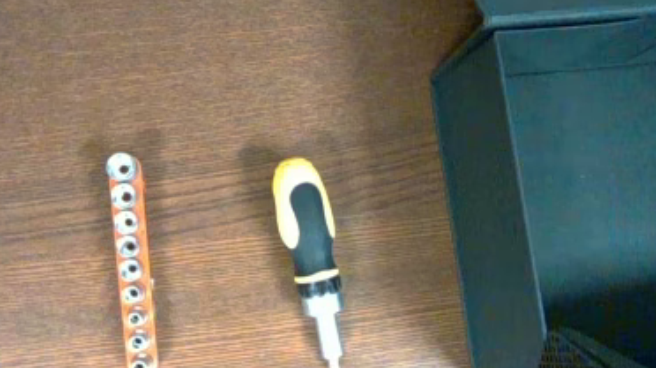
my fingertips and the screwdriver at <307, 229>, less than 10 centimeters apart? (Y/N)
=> N
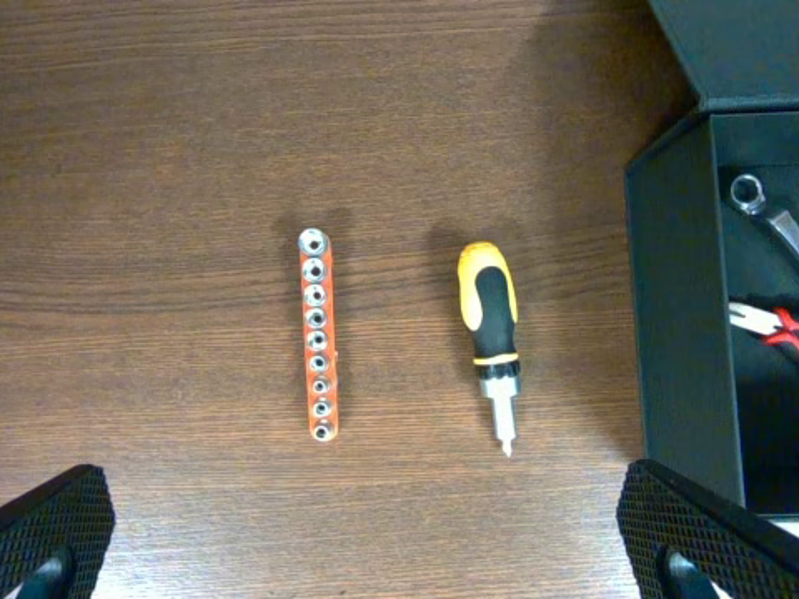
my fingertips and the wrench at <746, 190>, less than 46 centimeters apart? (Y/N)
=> Y
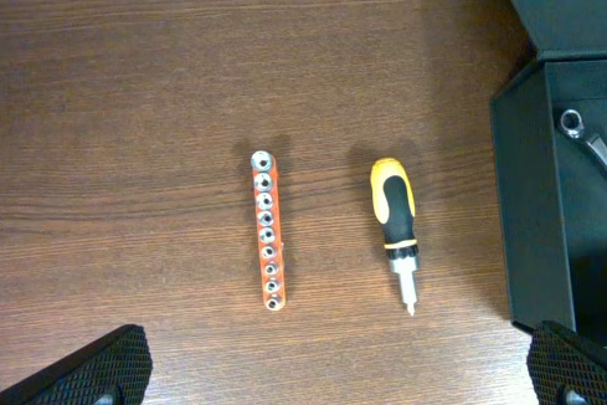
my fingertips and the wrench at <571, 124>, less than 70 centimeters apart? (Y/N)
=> Y
